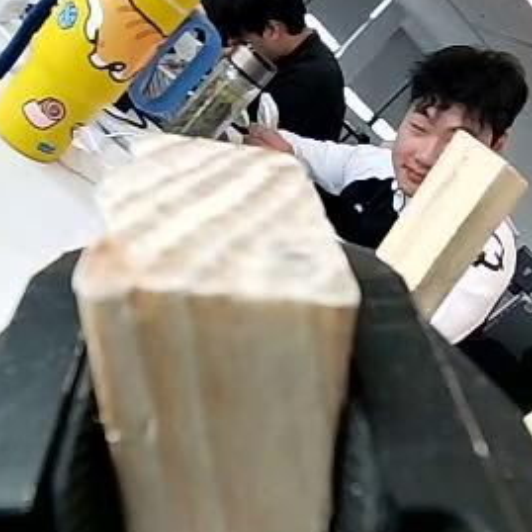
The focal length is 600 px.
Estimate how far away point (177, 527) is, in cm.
6.7
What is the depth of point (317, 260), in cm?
6.4
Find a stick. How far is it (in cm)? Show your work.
Pixel: (214, 285)
Edge pixels: (95, 389), (345, 389)
Size in the image = 345 - 95 = 250 px
Real size ≈ 2.5 cm
Depth = focal length × real size / size in the image = 600 × 2.5 / 250 = 6.0 cm
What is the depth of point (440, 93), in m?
0.976
